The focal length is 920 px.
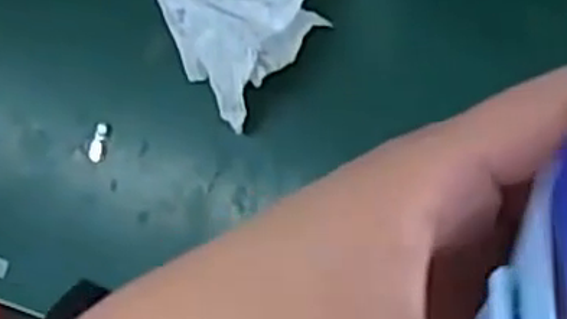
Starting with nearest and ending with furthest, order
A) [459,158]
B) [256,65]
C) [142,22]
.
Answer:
[459,158] → [256,65] → [142,22]

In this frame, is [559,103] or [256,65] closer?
[559,103]

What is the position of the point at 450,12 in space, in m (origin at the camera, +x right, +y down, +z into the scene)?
(0.105, -0.092, 0.575)

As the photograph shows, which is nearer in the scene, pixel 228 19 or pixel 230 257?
pixel 230 257

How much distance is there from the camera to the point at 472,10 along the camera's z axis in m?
0.572

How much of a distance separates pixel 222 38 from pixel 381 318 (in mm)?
390

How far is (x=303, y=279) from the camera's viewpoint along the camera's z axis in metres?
0.190

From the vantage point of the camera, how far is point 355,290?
0.603 ft

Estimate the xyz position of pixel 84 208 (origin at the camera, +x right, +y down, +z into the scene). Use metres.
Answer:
(-0.127, 0.032, 0.595)

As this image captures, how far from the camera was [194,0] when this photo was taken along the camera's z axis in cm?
55.0

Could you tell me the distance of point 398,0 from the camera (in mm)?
574

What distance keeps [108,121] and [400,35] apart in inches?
7.71

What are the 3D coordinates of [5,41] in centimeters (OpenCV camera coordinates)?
(-18.4, -7.8, 62.7)

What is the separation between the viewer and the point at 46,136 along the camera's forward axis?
2.012 ft

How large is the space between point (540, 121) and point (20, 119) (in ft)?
1.581

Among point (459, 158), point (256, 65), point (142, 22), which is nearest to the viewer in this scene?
point (459, 158)

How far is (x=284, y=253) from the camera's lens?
19.6cm

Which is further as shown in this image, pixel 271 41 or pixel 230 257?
pixel 271 41

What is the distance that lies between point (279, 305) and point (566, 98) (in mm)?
75

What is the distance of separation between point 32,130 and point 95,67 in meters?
0.059

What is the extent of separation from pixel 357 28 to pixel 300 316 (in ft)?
1.338

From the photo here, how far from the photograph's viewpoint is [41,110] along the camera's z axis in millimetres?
618

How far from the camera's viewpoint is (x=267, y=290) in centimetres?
19.3
